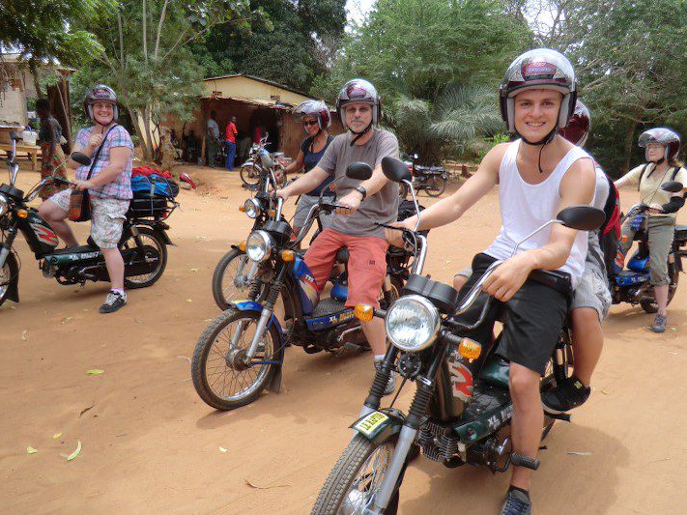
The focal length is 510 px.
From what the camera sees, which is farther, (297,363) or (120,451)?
(297,363)

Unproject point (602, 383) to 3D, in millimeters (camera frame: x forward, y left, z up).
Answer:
(3881, -1984, -962)

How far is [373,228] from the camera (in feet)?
12.0

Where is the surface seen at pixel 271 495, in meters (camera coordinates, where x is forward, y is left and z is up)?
(2.55, 0.36, -1.19)

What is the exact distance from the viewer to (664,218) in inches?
203

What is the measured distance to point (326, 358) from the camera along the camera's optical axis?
426cm

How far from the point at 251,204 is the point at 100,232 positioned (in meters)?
1.55

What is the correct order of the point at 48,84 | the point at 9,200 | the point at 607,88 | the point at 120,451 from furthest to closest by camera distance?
the point at 607,88 > the point at 48,84 > the point at 9,200 > the point at 120,451

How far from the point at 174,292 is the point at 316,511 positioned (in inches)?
165

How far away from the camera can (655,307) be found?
18.2ft

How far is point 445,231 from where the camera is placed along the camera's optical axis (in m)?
10.2

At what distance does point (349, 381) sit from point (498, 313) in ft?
5.56

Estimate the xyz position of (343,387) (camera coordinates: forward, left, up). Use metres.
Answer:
(3.74, 0.00, -0.96)

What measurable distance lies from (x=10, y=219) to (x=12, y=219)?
0.07ft

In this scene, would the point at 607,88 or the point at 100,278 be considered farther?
the point at 607,88

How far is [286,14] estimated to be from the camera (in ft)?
87.6

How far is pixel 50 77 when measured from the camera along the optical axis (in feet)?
44.3

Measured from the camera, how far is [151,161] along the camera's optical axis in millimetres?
15572

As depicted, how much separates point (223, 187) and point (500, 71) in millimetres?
12167

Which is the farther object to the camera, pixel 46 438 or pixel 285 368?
pixel 285 368

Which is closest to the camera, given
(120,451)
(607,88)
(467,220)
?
(120,451)

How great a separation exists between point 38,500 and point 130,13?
48.3ft

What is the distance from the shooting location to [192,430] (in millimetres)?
3082
